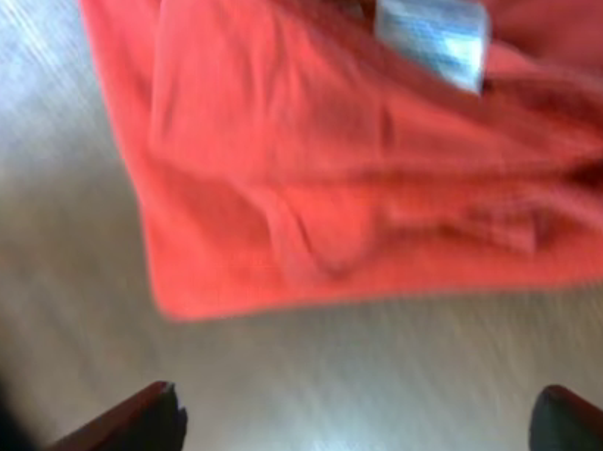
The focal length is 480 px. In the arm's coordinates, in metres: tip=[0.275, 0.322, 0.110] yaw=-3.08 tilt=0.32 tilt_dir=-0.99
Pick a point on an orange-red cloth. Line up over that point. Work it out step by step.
Orange-red cloth: at (341, 181)
Spot straight below the gripper: (398, 282)
Gap right in the picture ≈ -0.018 m
Gap up in the picture ≈ 0.042 m
Picture right, in the arm's axes = (cos(yaw), sin(yaw)) = (cos(-3.08), sin(-3.08)) = (-0.998, -0.062)
Picture up, in the arm's axes = (-sin(yaw), cos(yaw)) = (0.062, -0.998)
Move = gap right × picture right + gap up × picture up = -0.018 × (-0.998, -0.062) + 0.042 × (0.062, -0.998) = (0.021, -0.041) m
Target = tip + move = (0.275, 0.322) + (0.021, -0.041) = (0.296, 0.281) m
Distance to move = √(0.021² + (-0.041)²) = 0.046 m
Lined up already (within 0.02 m)? 0.046 ≥ 0.02, so no
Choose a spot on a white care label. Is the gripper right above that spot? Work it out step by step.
White care label: at (430, 24)
Spot straight below the gripper: (398, 282)
Gap right in the picture ≈ 0.011 m
Gap up in the picture ≈ 0.088 m
Picture right, in the arm's axes = (cos(yaw), sin(yaw)) = (cos(-3.08), sin(-3.08)) = (-0.998, -0.062)
Picture up, in the arm's axes = (-sin(yaw), cos(yaw)) = (0.062, -0.998)
Move = gap right × picture right + gap up × picture up = 0.011 × (-0.998, -0.062) + 0.088 × (0.062, -0.998) = (-0.006, -0.089) m
Target = tip + move = (0.275, 0.322) + (-0.006, -0.089) = (0.269, 0.233) m
Distance to move = √((-0.006)² + (-0.089)²) = 0.089 m
Lined up (within 0.02 m)? 0.089 ≥ 0.02, so no
